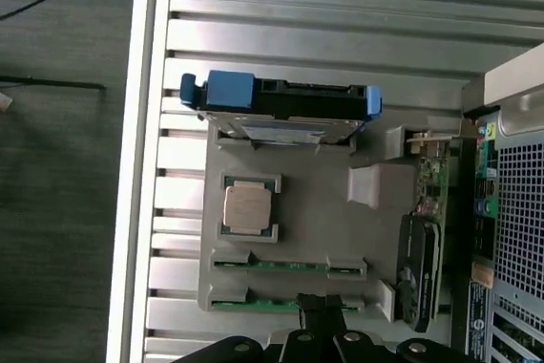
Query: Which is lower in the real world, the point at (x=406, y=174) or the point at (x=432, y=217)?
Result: The point at (x=432, y=217) is lower.
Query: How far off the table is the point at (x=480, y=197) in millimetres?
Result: Its height is 25mm.
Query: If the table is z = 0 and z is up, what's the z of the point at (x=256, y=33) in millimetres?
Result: It's 0mm up.
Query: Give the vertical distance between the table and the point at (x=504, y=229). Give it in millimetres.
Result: Its height is 66mm.
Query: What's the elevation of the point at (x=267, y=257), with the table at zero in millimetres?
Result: It's 0mm up.
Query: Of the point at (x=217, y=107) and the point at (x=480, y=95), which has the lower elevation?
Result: The point at (x=480, y=95) is lower.
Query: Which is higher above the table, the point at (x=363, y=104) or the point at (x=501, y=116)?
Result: The point at (x=363, y=104) is higher.
